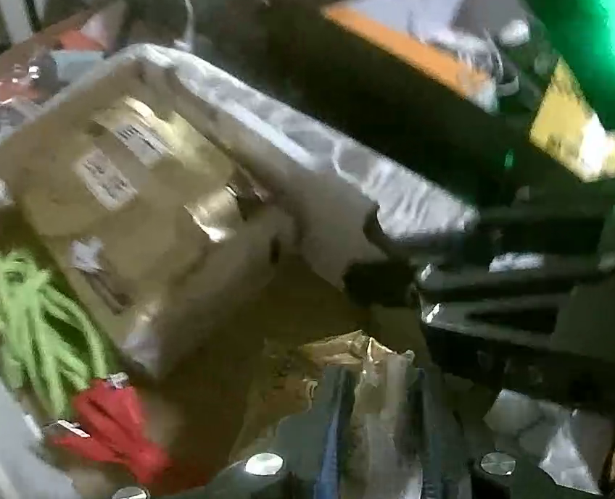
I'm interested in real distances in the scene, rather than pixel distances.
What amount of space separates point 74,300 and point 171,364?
0.051 metres

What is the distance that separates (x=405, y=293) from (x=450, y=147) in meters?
0.157

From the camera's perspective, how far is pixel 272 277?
223 millimetres

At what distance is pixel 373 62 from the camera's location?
0.928ft

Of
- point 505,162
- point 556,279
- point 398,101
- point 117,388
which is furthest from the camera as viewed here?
point 398,101

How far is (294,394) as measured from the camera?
0.146 meters

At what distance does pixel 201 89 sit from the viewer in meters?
0.226

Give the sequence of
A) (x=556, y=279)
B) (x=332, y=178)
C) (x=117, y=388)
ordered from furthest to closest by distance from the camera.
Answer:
(x=332, y=178) → (x=117, y=388) → (x=556, y=279)

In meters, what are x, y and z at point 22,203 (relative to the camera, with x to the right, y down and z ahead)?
(-0.139, -0.023, 0.184)

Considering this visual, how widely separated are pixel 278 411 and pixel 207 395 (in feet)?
0.200

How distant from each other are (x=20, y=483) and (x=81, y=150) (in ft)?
0.478

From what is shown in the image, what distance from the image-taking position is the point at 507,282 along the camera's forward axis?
11.8 centimetres

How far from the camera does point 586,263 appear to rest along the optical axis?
0.104 meters

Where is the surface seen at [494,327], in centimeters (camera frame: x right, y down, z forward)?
(4.6, 1.9, 10.3)

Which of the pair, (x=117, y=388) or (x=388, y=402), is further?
(x=117, y=388)

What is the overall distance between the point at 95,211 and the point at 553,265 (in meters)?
0.173

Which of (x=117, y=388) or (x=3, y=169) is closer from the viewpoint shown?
(x=117, y=388)

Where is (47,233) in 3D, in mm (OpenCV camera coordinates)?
(-115, -8, 173)

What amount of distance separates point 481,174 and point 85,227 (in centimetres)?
23.1

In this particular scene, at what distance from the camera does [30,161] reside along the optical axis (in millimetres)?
195

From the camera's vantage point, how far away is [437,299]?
0.132m

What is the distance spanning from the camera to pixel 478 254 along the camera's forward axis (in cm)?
17.0

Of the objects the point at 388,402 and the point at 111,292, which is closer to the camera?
the point at 388,402
